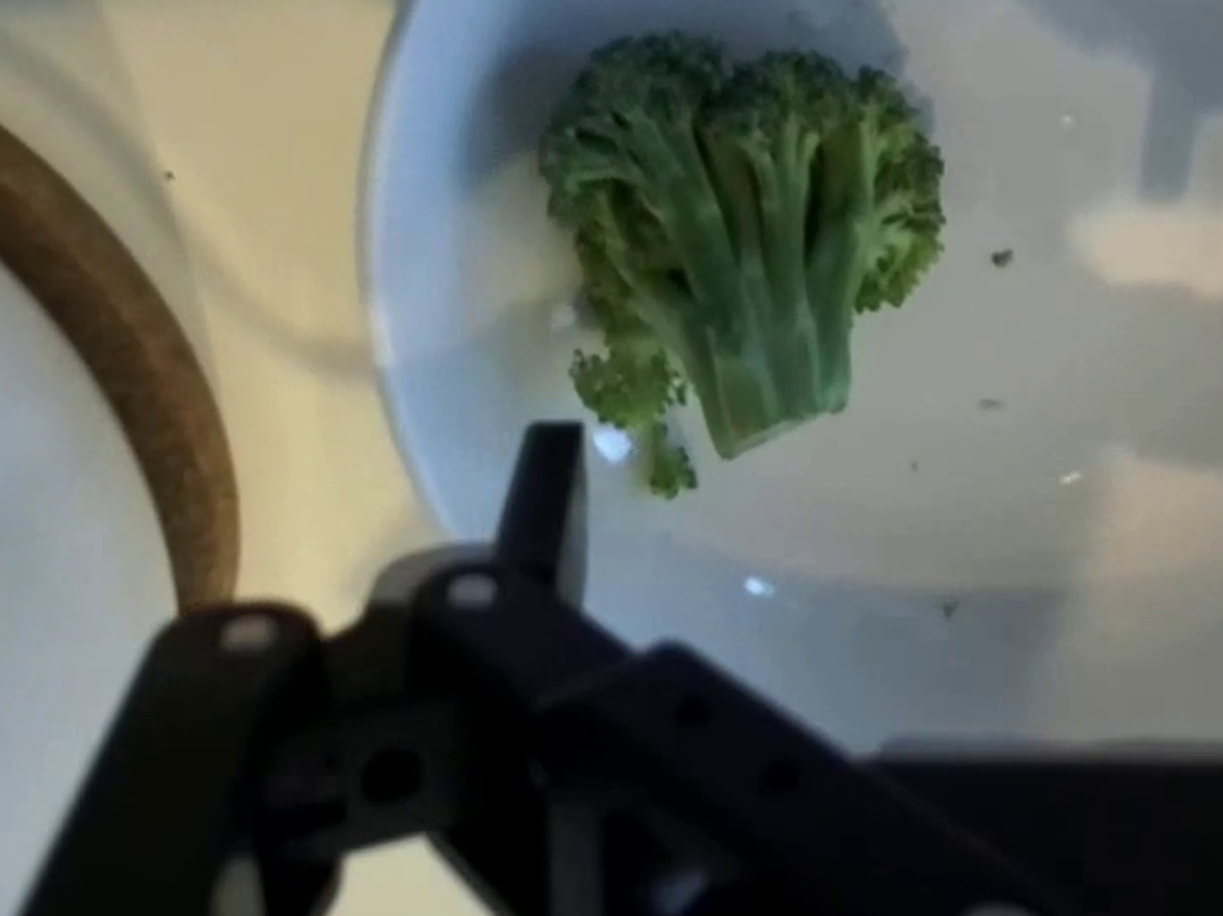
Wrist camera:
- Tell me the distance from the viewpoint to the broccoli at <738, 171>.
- 185 millimeters.
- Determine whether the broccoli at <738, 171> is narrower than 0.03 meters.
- No.
